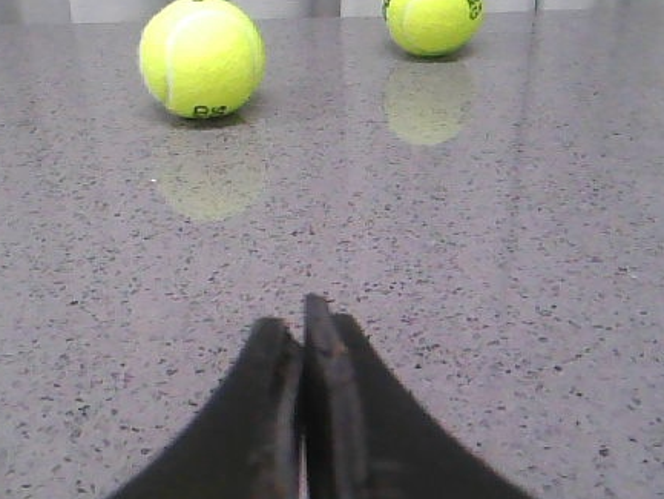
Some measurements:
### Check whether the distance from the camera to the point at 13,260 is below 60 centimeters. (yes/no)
Yes

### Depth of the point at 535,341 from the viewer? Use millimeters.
242 millimeters

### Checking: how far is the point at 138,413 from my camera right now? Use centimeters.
21.7 centimeters

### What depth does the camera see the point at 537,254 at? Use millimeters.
287 millimeters

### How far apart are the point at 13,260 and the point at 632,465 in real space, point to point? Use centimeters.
22.7 centimeters

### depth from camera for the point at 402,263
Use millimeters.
284 millimeters

